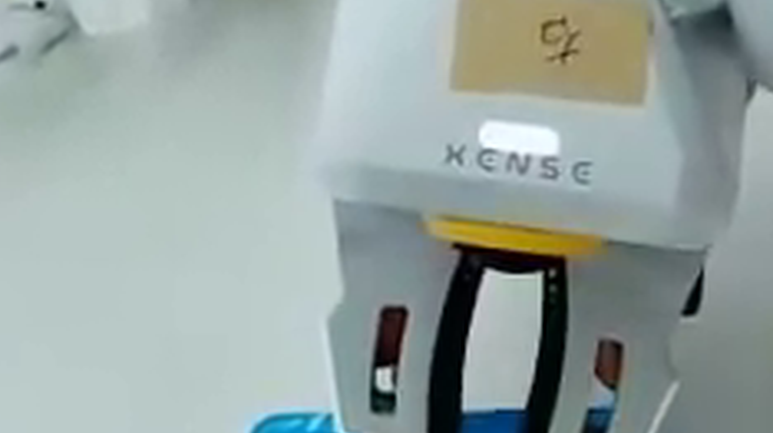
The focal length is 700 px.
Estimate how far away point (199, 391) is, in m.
0.294
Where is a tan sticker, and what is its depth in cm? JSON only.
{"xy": [526, 41], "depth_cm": 8.9}
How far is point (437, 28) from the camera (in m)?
0.091
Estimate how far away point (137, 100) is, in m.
0.471
